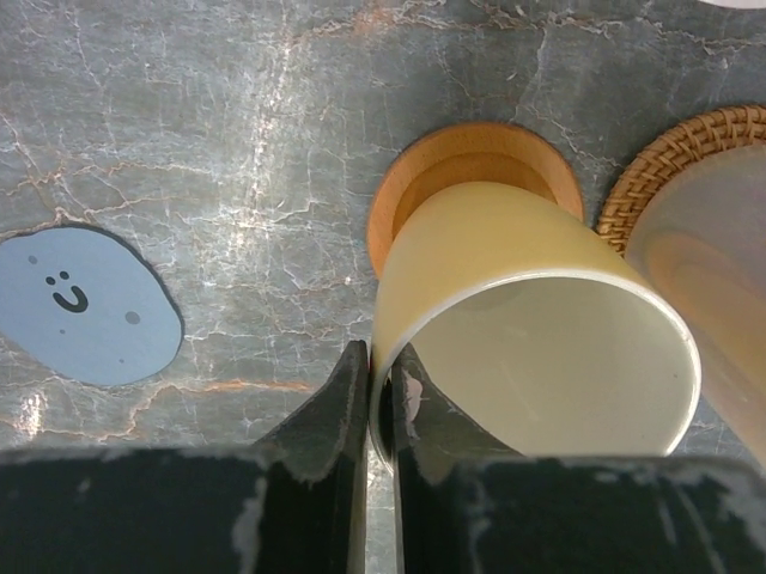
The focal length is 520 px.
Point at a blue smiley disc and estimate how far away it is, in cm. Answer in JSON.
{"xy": [71, 292], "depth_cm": 23.3}
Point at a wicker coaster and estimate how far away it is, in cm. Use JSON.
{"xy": [729, 128], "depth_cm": 19.4}
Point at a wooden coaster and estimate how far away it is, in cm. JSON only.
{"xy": [473, 152], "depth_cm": 19.8}
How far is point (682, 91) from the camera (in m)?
0.194
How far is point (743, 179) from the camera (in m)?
0.168
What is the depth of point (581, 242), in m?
0.127
